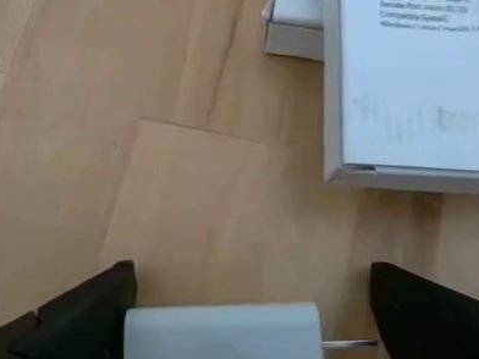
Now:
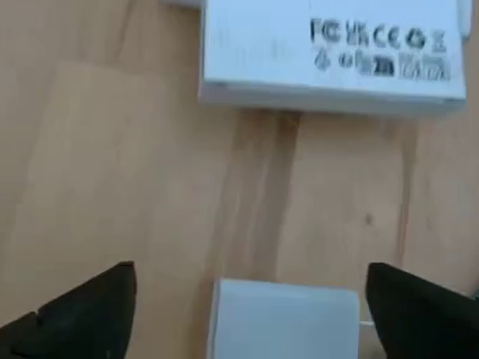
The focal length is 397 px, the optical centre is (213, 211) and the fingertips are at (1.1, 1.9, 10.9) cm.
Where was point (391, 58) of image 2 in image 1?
out of view
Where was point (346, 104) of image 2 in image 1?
out of view
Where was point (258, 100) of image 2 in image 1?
[415, 184]
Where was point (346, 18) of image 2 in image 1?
out of view
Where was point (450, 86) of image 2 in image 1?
out of view
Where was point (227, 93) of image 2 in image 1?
[374, 176]
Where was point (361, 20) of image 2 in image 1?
out of view
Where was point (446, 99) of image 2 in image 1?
out of view
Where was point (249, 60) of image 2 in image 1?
[406, 134]
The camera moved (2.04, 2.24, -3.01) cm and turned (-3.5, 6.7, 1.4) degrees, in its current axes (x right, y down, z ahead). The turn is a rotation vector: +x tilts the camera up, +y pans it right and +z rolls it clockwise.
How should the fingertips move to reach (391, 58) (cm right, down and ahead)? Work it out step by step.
Same point in image 1: out of view, so can't triangulate
Depth ≈ 12.5 cm
Right of the camera = (x − centre x) × depth / focal length = (391 − 213) × 12.5 / 397 = 5.6 cm
Down from the camera = (y − centre y) × depth / focal length = (58 − 211) × 12.5 / 397 = -4.8 cm
From the fingertips = (right, down, depth) − fingertips = (5.6, -4.8, 12.5) − (1.1, 1.9, 10.9) = (4.5, -6.7, 1.6) cm
Would the fingertips close on that exact spot? no
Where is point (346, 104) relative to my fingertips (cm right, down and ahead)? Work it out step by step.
Same point in image 1: out of view, so can't triangulate
Depth ≈ 12.8 cm
Right of the camera = (x − centre x) × depth / focal length = (346 − 213) × 12.8 / 397 = 4.3 cm
Down from the camera = (y − centre y) × depth / focal length = (104 − 211) × 12.8 / 397 = -3.4 cm
From the fingertips = (right, down, depth) − fingertips = (4.3, -3.4, 12.8) − (1.1, 1.9, 10.9) = (3.2, -5.3, 1.9) cm
Would the fingertips close on that exact spot? no
